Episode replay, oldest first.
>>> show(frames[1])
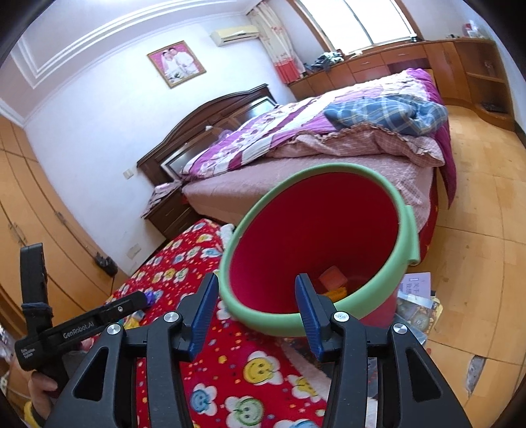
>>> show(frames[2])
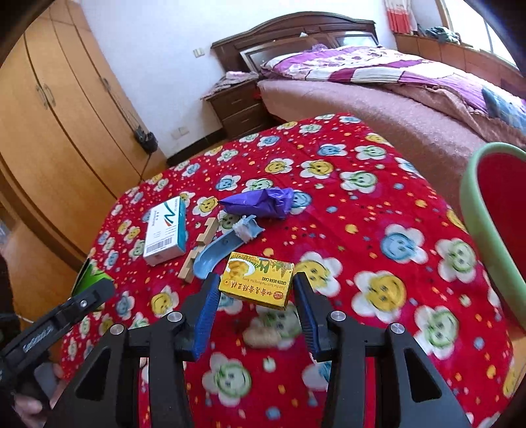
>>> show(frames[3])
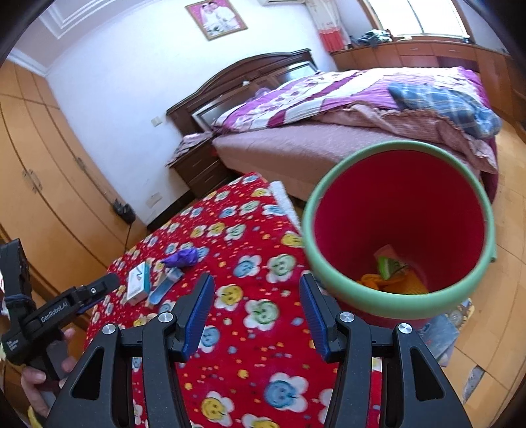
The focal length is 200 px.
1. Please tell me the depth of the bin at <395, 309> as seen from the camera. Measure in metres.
0.12
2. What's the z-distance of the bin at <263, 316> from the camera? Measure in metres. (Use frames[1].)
0.16
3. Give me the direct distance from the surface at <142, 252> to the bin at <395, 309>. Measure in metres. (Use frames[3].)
0.54
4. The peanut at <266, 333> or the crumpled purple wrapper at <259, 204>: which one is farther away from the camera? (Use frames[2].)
crumpled purple wrapper
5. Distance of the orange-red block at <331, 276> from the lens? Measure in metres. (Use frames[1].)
0.39
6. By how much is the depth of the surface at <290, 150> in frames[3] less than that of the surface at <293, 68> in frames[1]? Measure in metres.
1.69
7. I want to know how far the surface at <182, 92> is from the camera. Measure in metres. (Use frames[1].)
1.94
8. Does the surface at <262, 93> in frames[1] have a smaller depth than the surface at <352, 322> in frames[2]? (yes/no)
No
